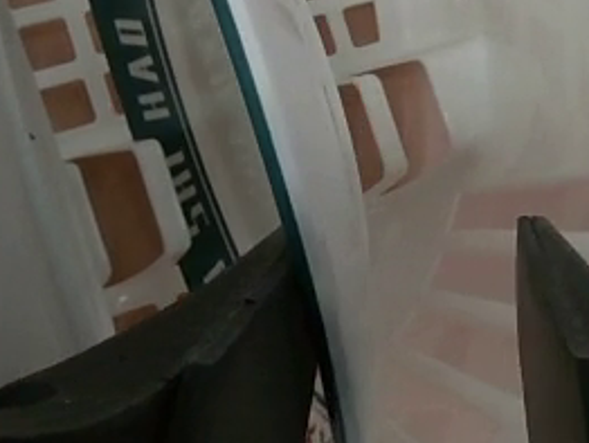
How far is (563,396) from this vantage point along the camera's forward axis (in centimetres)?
8.8

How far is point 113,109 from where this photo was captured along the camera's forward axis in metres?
0.314

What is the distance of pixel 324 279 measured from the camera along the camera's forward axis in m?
0.125

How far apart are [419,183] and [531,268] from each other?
0.180 m

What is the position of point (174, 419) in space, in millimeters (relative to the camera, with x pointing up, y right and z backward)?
(-15, -9, -74)

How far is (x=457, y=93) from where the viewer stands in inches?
11.18

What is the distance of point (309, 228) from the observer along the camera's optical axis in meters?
0.123

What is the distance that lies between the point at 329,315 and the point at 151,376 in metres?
0.043

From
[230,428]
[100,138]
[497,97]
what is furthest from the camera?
[100,138]

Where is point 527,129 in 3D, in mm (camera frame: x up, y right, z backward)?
(27, 70, -258)

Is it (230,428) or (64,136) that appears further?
(64,136)

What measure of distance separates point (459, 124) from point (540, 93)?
0.039 m

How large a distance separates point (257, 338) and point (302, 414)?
0.031m

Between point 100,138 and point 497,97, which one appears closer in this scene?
point 497,97

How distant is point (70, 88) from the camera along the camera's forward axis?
31.2 cm

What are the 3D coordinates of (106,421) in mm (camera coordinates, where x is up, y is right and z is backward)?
(-14, -13, -68)

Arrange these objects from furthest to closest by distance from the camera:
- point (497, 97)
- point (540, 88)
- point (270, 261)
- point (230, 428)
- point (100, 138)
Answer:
point (100, 138), point (497, 97), point (540, 88), point (270, 261), point (230, 428)

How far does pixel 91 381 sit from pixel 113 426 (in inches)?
0.72

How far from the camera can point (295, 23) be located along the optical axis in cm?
13.0

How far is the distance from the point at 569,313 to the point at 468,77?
0.197 meters

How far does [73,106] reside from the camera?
1.023 ft

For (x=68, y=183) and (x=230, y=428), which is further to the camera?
(x=68, y=183)

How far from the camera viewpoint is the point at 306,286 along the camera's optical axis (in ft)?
0.403
